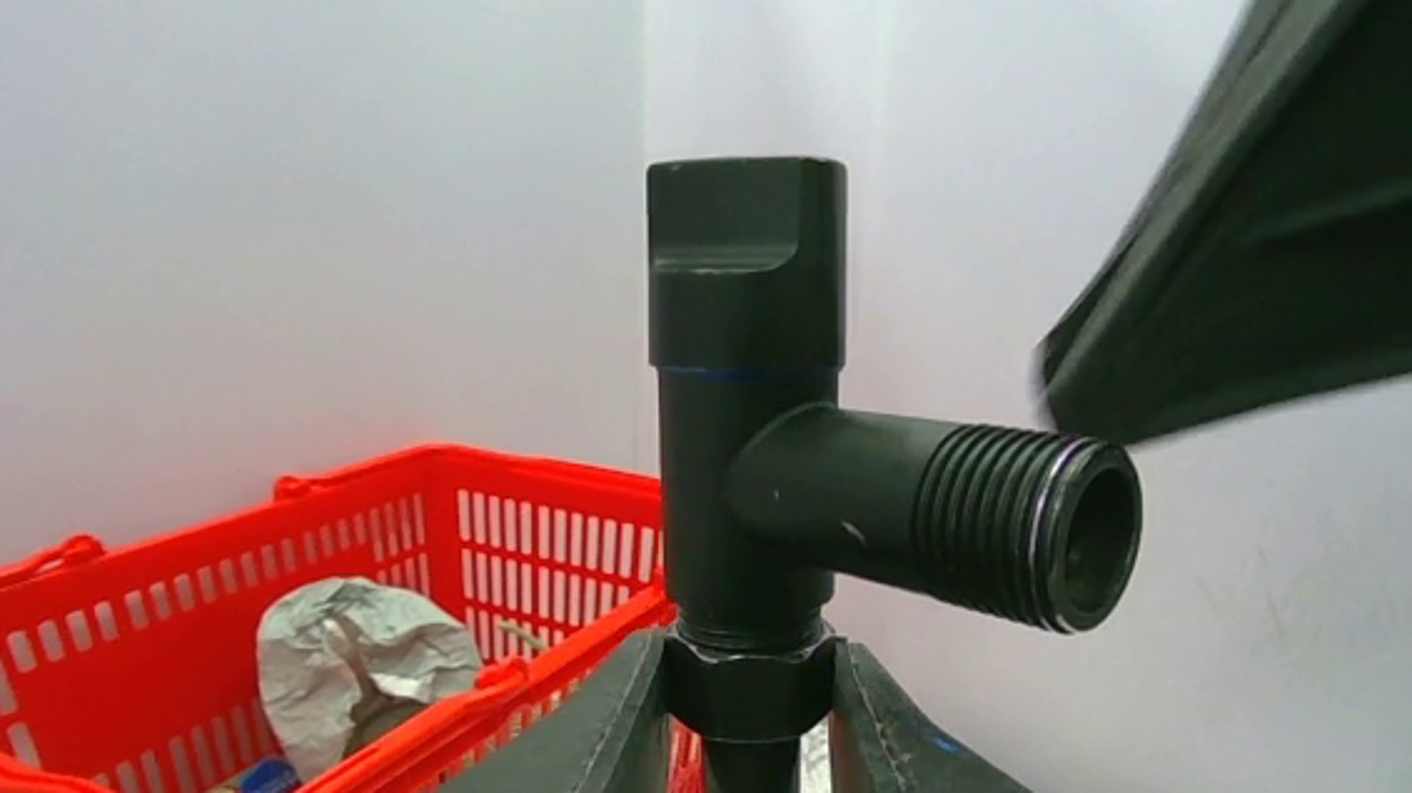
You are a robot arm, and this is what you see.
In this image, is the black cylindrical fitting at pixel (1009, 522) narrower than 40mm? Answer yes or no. yes
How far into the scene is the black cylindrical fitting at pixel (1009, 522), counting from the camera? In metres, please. Its depth is about 0.098m.
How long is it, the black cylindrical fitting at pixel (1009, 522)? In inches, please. I'd say 1.8in.
